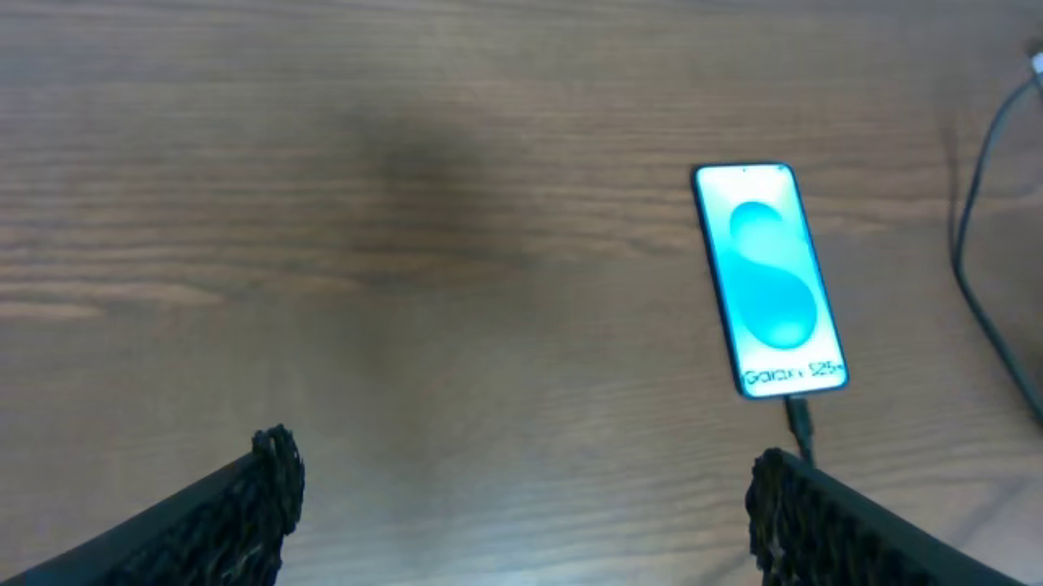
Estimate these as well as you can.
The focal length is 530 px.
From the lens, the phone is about 13.3in away.
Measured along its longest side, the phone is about 6.2in.
